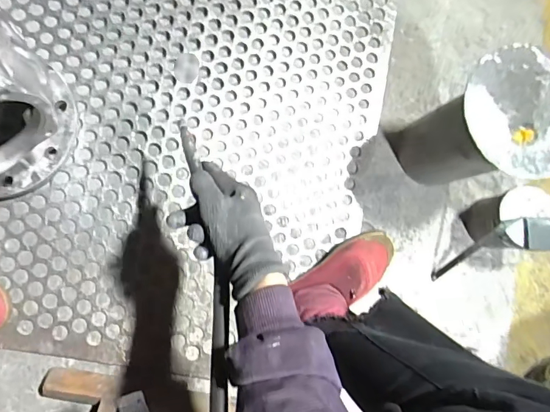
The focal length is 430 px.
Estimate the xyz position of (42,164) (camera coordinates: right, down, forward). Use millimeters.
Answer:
(-323, -57, 582)

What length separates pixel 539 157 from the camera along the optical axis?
0.504 meters

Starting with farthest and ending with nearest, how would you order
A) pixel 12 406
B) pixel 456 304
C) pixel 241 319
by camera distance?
pixel 456 304 → pixel 12 406 → pixel 241 319

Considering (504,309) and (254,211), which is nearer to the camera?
(254,211)

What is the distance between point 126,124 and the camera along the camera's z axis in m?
0.630

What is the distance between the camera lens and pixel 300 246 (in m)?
0.666

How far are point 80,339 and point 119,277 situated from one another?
0.099 metres

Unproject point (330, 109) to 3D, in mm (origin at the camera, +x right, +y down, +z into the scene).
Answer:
(88, -156, 702)

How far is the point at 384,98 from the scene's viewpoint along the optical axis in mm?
719

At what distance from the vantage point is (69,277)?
60.0cm

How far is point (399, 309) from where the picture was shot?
498mm

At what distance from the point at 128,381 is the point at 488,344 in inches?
21.53

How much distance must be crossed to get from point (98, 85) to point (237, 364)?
18.79 inches

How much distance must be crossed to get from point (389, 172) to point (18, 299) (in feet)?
1.909

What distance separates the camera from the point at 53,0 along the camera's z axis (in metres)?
0.633

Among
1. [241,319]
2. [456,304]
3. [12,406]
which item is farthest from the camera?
[456,304]

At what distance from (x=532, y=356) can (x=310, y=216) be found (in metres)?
0.403

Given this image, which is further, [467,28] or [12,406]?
[467,28]

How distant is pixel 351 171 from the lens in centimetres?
69.7

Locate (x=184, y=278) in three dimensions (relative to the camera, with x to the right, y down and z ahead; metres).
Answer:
(-0.135, 0.108, 0.634)

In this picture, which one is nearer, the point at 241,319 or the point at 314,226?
the point at 241,319

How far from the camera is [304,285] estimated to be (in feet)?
2.003

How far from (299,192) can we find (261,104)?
149 mm
